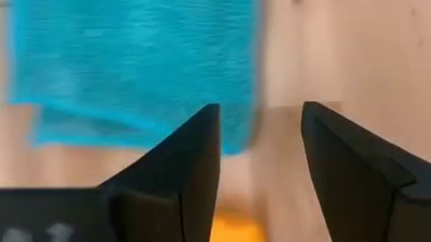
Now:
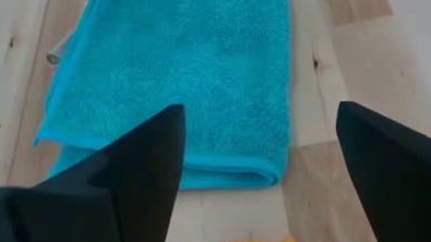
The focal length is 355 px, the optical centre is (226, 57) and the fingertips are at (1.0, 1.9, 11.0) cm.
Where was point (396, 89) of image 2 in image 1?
[400, 37]
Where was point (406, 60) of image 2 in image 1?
out of view
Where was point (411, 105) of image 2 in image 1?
[416, 59]
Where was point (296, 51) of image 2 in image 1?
out of view
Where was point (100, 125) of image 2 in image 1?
[64, 85]
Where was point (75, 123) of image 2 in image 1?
[39, 83]
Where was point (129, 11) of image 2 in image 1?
out of view
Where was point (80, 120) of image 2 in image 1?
[42, 80]
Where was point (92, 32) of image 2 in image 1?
out of view
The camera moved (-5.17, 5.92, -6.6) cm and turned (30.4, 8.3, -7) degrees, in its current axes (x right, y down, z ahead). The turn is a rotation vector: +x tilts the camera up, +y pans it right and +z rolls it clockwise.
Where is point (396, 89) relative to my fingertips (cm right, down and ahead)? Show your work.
In image 1: (400, 37)
Lens distortion: small
Corrected for the turn = (400, 37) rotated by (-30.4, -8.3, 7) degrees = (347, 255)
Shift in y = 255 - 89 = 166 px
Pixels from centre = 255 - 57 = 198 px
Depth = (focal length * move down - pixels from centre * move ahead) / shift = (355 * 5.92 - 198 * (-6.6)) / 166 = (2101.6 - (-1306.8)) / 166 = 3408.4 / 166 = 20.5 cm
Right of the camera = (x - centre x) * depth / focal length = (396 - 226) * 20.5 / 355 = 9.8 cm
Down from the camera = (y - centre y) * depth / focal length = (89 - 57) * 20.5 / 355 = 1.8 cm
Offset = (right, down, depth) - fingertips = (9.8, 1.8, 20.5) - (1.0, 1.9, 11.0) = (8.8, -0.1, 9.5) cm
Would the fingertips close on that exact spot? no
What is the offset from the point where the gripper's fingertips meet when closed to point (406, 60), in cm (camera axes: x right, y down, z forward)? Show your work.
In image 1: out of view, so can't triangulate
Depth by eye ~ 21.5 cm
Right of the camera = (x - centre x) * depth / focal length = (406 - 226) * 21.5 / 355 = 10.9 cm
Down from the camera = (y - centre y) * depth / focal length = (60 - 57) * 21.5 / 355 = 0.2 cm
Offset = (right, down, depth) - fingertips = (10.9, 0.2, 21.5) - (1.0, 1.9, 11.0) = (9.9, -1.7, 10.5) cm
Would the fingertips close on that exact spot? no
